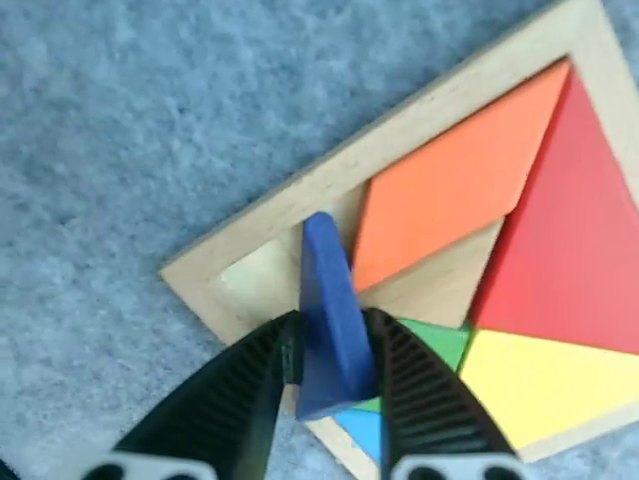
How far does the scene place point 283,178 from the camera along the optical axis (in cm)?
11.3

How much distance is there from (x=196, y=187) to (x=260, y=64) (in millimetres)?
34

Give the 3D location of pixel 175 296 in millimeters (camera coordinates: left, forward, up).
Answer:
(44, 129, -16)

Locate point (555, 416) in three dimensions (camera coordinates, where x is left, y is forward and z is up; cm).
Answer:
(-6.6, 13.3, -5.2)

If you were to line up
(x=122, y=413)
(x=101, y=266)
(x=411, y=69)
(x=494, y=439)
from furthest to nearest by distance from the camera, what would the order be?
(x=122, y=413), (x=101, y=266), (x=411, y=69), (x=494, y=439)

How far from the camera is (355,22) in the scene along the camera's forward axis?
0.097 meters

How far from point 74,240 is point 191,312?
3.7 centimetres

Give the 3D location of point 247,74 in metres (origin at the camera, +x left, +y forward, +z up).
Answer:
(0.019, 0.102, 0.037)

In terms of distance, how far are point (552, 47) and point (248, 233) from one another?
0.078 m

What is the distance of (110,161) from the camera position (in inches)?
4.41

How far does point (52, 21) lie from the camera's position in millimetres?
98

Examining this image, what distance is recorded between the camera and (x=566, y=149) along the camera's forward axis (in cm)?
9.9

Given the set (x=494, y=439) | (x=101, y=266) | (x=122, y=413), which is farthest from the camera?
(x=122, y=413)

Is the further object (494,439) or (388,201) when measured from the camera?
(388,201)

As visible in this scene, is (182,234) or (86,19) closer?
(86,19)

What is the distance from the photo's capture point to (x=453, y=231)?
0.107m

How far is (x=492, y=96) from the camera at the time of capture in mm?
95

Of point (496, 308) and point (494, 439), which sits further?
point (496, 308)

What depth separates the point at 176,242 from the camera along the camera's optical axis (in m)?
0.121

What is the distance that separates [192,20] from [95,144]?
0.127 ft

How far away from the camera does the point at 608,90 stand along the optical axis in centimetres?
9.5

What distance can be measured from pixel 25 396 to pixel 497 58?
6.67 inches
